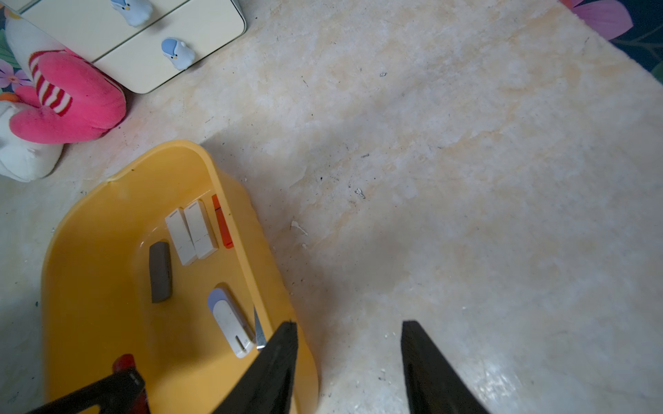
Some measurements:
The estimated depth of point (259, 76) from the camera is 278 millimeters.
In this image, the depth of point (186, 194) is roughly 241 millimeters.
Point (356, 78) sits 246 millimeters from the camera.
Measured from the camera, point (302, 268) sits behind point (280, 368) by 131 millimeters.
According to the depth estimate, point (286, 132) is 248 millimeters from the camera.
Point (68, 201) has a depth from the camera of 298 millimeters.
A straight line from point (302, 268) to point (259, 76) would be 219 millimeters long.
